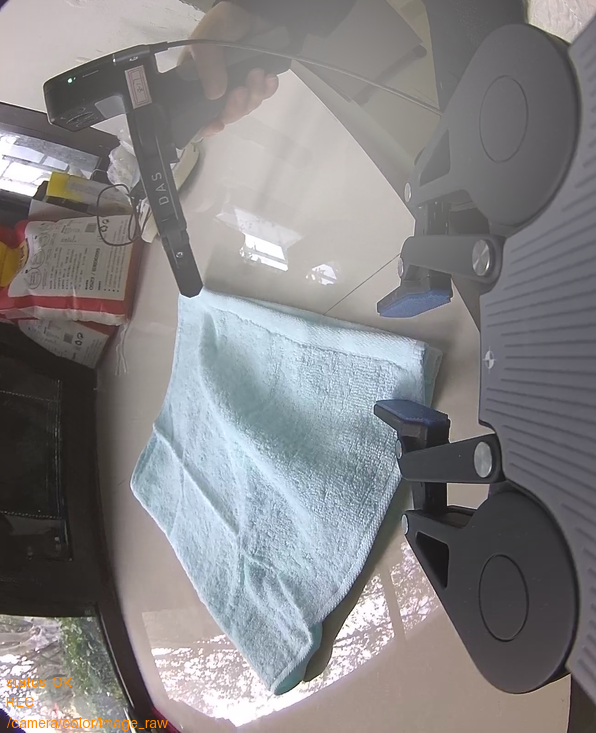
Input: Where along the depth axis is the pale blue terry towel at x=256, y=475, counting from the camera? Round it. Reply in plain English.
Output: It's roughly 9 inches from the lens.
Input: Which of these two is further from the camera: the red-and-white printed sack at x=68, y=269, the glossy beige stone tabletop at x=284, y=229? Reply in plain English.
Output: The red-and-white printed sack is farther.
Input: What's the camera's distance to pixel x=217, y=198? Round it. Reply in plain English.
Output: Somewhere near 15 inches.
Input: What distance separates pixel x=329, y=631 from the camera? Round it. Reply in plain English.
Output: Estimated at 6 inches.
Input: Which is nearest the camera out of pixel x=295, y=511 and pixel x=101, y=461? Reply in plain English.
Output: Pretty sure it's pixel x=295, y=511.
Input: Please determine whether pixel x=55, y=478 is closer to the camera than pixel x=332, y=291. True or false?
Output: False
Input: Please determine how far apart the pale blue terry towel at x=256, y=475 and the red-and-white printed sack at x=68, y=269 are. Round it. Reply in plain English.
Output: Close to 21 inches.
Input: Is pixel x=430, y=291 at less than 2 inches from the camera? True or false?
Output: False
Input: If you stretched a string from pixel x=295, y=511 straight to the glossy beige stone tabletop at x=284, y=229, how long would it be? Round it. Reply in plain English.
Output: They're about 8 inches apart.
